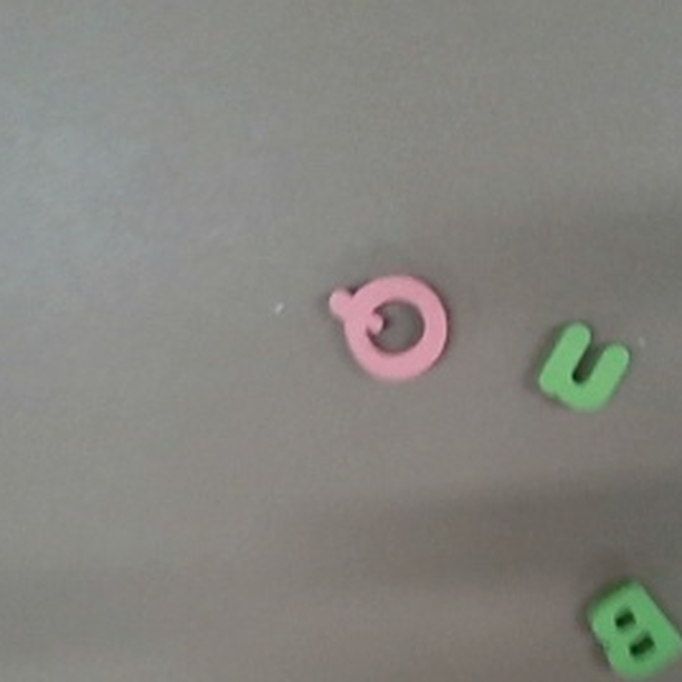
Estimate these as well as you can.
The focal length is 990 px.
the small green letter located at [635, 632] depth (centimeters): 34.1
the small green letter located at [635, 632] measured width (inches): 1.0
